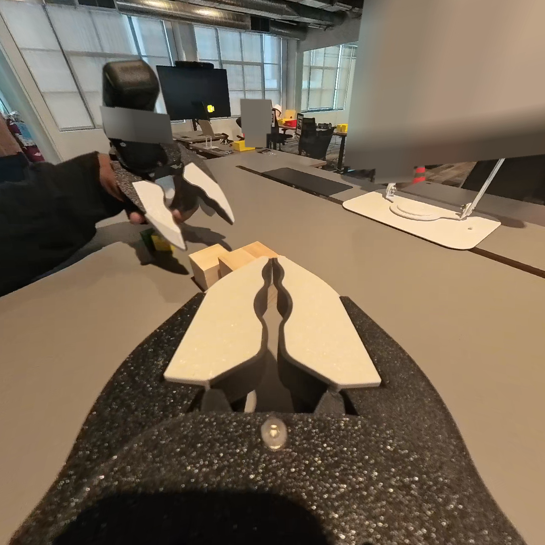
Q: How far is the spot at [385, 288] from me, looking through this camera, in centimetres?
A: 26.5 centimetres
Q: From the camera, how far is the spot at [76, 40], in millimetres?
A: 4579 millimetres
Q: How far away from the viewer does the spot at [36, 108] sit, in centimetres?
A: 462.2 centimetres
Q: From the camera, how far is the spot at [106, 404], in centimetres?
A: 5.7 centimetres
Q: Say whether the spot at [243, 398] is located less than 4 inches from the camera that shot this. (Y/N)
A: N
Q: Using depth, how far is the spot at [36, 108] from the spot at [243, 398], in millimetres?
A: 7341 millimetres
